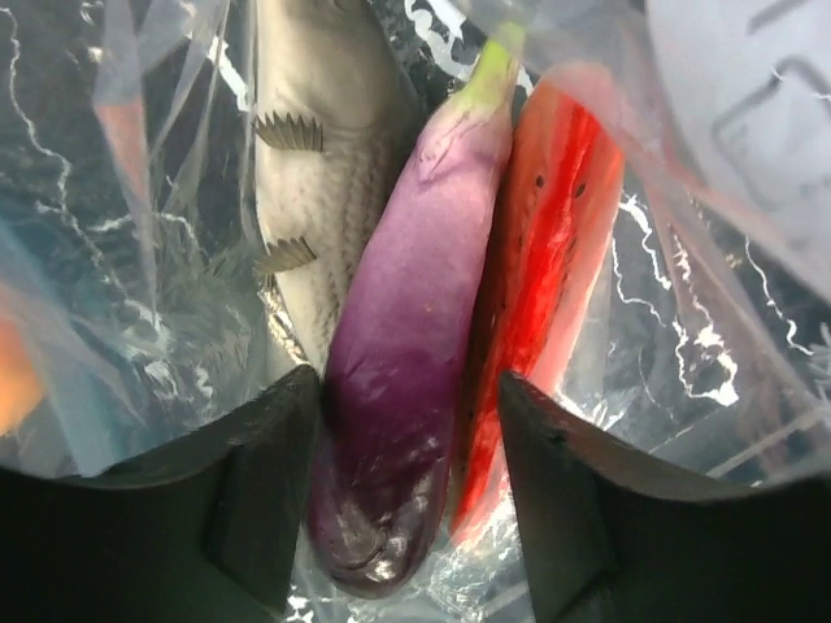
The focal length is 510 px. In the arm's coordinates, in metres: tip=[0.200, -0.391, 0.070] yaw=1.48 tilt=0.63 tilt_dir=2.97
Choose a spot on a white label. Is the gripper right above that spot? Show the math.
White label: at (743, 64)
Going straight down, the gripper lands at: (410, 381)
Gap right in the image ≈ 0.125 m
Gap up in the image ≈ 0.103 m
Image right, in the arm's axes = (cos(yaw), sin(yaw)) = (cos(1.48), sin(1.48)) = (0.091, 0.996)
Image up, in the arm's axes = (-sin(yaw), cos(yaw)) = (-0.996, 0.091)
Move = gap right × image right + gap up × image up = 0.125 × (0.091, 0.996) + 0.103 × (-0.996, 0.091) = (-0.091, 0.134) m
New position = tip + move = (0.200, -0.391) + (-0.091, 0.134) = (0.109, -0.257) m
Length of the move = √((-0.091)² + 0.134²) = 0.162 m
Lined up (within 0.02 m)? 0.162 ≥ 0.02, so no
